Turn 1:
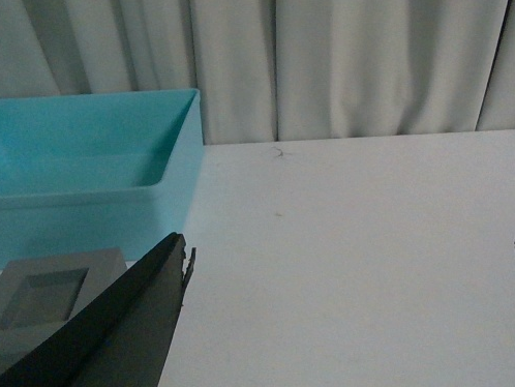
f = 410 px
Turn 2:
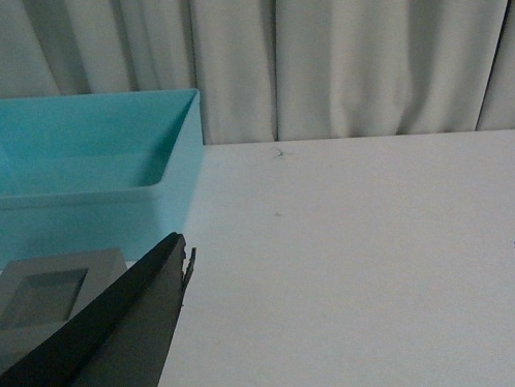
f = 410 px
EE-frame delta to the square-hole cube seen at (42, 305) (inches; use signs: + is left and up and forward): +8.5, -8.1, +5.6
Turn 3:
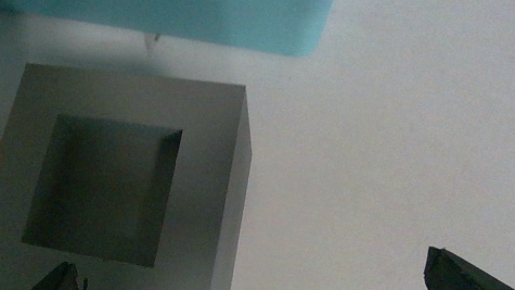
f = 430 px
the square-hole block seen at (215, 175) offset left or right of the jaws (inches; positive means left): +0.1
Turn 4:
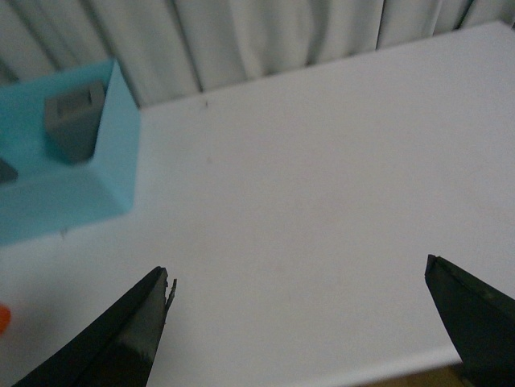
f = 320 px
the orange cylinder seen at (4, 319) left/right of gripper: left
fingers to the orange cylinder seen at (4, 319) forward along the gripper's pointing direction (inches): 6.5
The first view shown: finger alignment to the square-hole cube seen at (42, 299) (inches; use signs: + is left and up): +8.6, -8.1
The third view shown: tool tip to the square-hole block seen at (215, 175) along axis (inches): 2.2
